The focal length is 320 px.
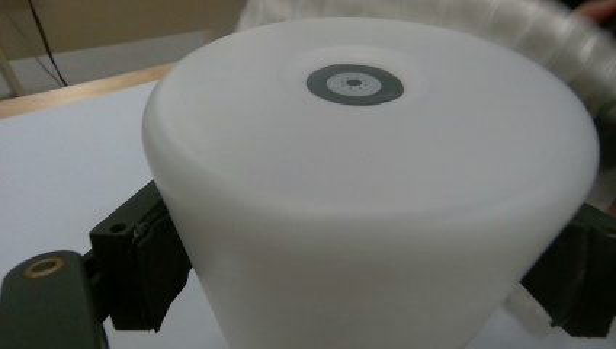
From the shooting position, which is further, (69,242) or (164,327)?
(69,242)

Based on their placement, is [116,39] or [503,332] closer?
[503,332]

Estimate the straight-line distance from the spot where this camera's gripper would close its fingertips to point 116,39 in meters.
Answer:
1.639

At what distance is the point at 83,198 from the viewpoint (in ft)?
0.737

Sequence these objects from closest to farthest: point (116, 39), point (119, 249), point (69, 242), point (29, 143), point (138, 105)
point (119, 249) → point (69, 242) → point (29, 143) → point (138, 105) → point (116, 39)

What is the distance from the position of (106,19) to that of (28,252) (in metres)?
1.489

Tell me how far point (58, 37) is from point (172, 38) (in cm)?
46.0

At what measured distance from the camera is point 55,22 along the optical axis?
1207mm

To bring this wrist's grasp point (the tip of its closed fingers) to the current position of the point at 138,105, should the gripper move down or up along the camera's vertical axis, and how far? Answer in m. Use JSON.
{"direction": "up", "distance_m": 0.080}

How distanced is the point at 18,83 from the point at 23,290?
5.691 feet

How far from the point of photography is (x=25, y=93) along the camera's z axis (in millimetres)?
1326

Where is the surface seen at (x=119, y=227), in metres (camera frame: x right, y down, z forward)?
(-0.041, 0.012, 0.069)

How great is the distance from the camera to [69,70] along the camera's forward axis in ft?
4.315

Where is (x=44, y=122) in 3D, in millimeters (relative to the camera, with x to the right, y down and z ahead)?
(-247, -48, 292)

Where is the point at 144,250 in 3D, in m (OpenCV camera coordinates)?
(-0.035, 0.017, 0.068)

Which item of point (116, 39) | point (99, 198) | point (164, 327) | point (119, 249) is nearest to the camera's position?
point (119, 249)

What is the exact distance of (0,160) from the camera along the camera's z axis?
248 millimetres

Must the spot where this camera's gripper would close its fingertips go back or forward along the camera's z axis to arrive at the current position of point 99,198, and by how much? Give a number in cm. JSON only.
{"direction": "forward", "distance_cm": 11.2}

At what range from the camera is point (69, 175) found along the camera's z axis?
0.793 feet

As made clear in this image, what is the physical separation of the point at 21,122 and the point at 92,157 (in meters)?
0.098

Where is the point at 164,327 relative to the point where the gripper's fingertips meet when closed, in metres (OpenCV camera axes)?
(-0.083, 0.071, 0.048)

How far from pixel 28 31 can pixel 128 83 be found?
120.4 cm

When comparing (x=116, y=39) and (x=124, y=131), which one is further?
(x=116, y=39)

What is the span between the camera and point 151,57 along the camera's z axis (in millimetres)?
1522

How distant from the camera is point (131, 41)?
1.424 m

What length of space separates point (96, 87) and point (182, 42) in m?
1.392

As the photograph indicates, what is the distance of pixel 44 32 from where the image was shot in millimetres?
1189
